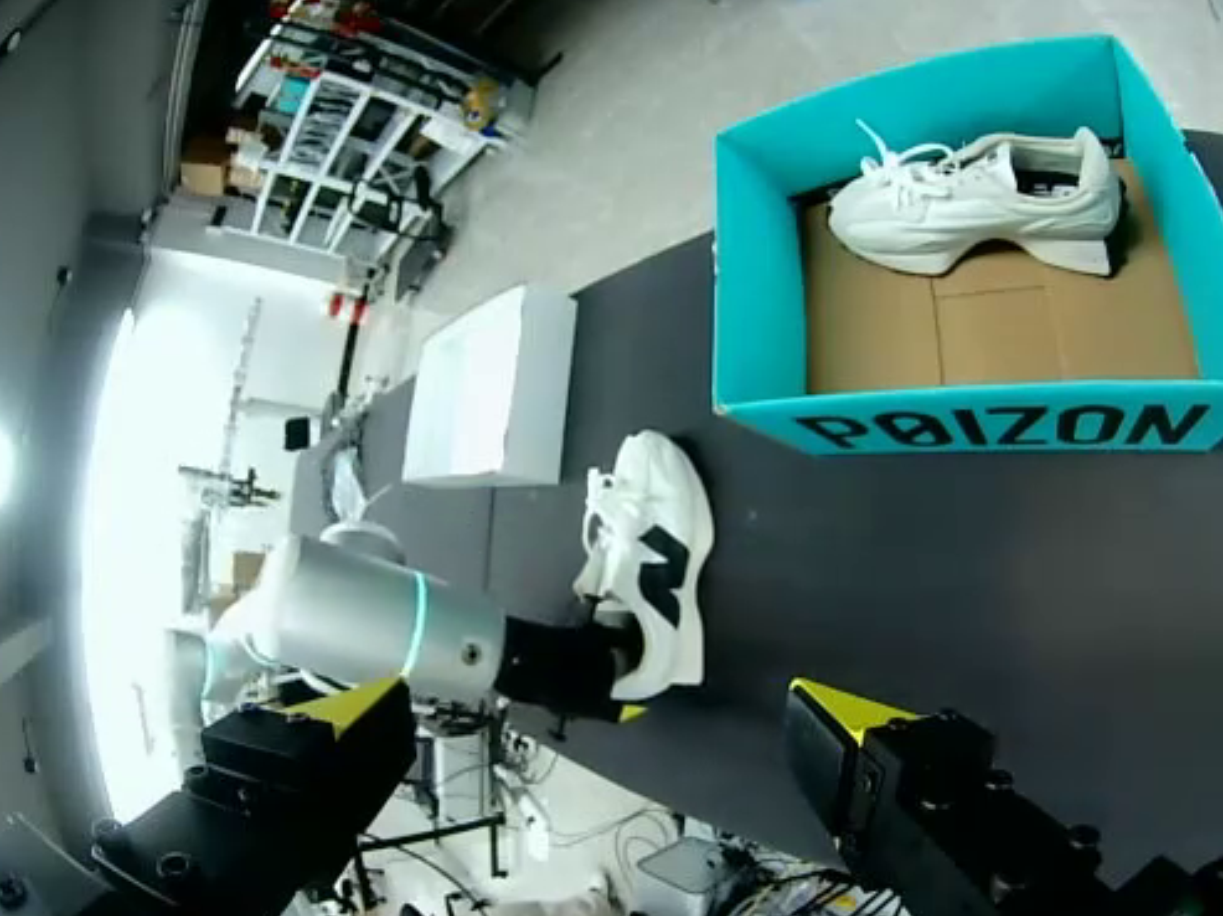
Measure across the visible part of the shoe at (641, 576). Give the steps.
Actual size ≈ 28.1 cm
Edge pixels: (631, 697), (655, 433)
Size in the image = √((655 - 631)² + (697 - 433)²) = 265 px
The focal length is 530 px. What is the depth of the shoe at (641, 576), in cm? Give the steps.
Distance from the camera = focal length × actual size / size in the image = 530 × 28.1 / 265 = 56.2 cm
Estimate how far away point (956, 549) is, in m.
0.363
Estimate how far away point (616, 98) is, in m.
2.092
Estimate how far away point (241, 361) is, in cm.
336.8
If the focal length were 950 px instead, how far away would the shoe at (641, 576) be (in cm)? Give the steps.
Distance from the camera = focal length × actual size / size in the image = 950 × 28.1 / 265 = 100.7 cm
